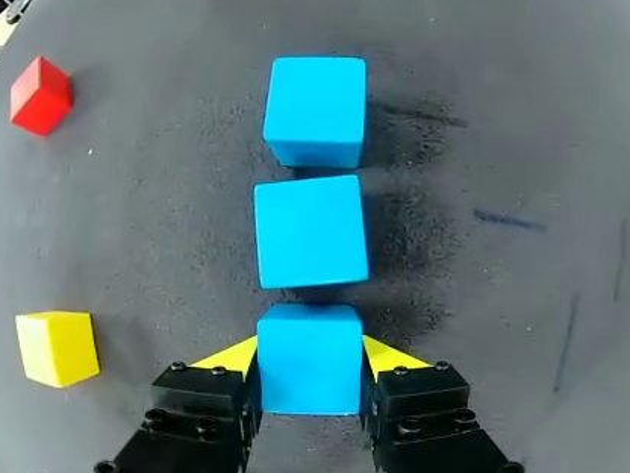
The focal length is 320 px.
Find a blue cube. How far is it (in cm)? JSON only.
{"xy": [317, 94], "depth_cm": 9.1}
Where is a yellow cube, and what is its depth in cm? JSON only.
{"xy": [74, 364], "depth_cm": 10.0}
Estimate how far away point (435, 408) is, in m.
0.061
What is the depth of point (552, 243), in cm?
10.9
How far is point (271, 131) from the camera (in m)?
0.092
